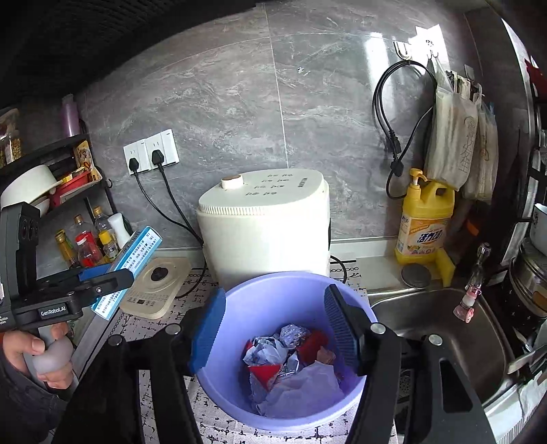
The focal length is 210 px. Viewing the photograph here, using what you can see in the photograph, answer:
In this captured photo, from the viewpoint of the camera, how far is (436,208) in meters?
0.368

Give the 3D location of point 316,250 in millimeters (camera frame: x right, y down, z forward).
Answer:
(61, 23, 293)

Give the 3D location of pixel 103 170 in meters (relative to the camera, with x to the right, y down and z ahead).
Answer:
(-0.536, -0.200, 0.479)

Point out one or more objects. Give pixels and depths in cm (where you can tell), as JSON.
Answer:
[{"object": "stainless steel sink", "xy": [455, 327]}, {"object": "round knob", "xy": [232, 182], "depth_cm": 33.6}, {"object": "round lilac plastic basin", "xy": [222, 385]}]

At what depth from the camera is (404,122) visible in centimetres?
35.5

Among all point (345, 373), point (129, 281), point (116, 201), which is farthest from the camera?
point (116, 201)

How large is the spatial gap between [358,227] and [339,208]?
0.075 m

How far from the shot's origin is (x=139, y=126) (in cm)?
41.4

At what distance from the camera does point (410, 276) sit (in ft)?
1.375

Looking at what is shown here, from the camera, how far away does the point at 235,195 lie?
29.8 centimetres

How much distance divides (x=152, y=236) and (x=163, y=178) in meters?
0.383

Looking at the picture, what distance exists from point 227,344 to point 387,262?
17.32 inches

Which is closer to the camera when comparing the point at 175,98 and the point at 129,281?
the point at 129,281

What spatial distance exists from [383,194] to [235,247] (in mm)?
379

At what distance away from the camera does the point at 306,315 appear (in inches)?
11.47

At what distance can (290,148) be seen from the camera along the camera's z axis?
1.404 ft

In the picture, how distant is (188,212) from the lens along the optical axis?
533mm

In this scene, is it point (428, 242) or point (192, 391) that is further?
point (428, 242)
